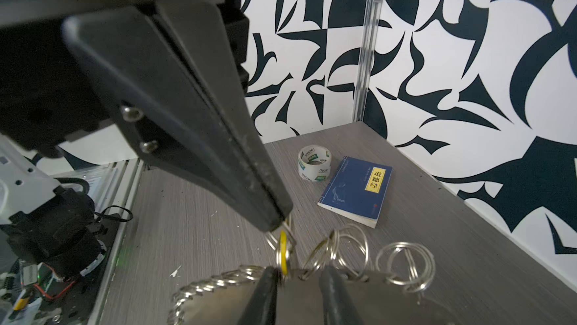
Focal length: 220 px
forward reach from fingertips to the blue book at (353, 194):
35 centimetres
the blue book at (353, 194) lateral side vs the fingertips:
right
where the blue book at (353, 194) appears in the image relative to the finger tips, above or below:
above
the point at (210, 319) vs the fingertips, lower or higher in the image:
lower
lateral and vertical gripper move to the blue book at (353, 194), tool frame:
12 centimetres right / 23 centimetres down
